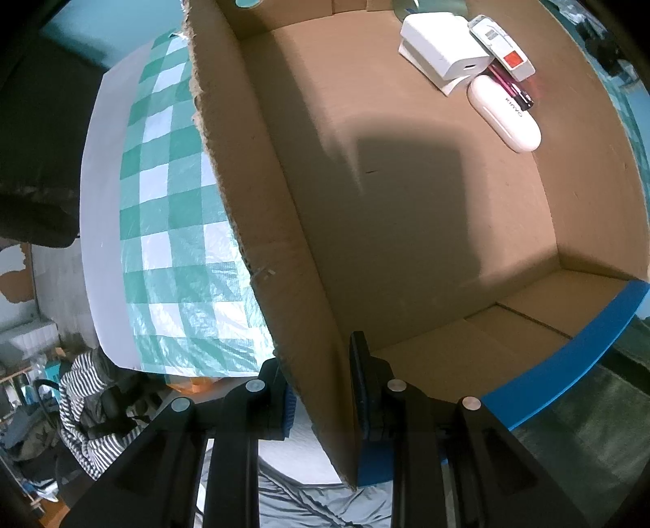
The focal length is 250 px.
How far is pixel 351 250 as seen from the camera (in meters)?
0.196

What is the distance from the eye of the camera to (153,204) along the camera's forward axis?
22.8cm

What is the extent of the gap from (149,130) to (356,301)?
12.47 inches

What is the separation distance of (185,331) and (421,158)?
29.9 centimetres

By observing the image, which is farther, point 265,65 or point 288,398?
point 265,65

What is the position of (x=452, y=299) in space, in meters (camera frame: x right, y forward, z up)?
(0.112, 0.197, -0.024)

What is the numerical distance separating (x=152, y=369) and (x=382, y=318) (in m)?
0.305

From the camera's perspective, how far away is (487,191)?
18.4 centimetres

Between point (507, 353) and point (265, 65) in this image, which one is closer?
point (507, 353)

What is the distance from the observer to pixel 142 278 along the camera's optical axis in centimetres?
24.2

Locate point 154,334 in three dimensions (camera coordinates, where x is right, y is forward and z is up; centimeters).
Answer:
(-21.4, 25.3, -7.7)

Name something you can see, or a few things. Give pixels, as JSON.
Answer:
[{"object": "open cardboard box", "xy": [252, 171]}, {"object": "pink pen", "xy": [512, 87]}, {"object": "red label", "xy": [514, 59]}, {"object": "white oval case", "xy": [504, 114]}, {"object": "white adapter", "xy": [443, 53]}]

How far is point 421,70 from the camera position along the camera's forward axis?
163 millimetres

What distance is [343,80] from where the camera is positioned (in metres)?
0.174

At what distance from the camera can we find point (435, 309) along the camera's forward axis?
0.649 feet

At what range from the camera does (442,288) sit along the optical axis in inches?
7.71

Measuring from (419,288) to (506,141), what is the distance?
17.8cm

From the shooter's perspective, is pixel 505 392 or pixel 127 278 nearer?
pixel 505 392
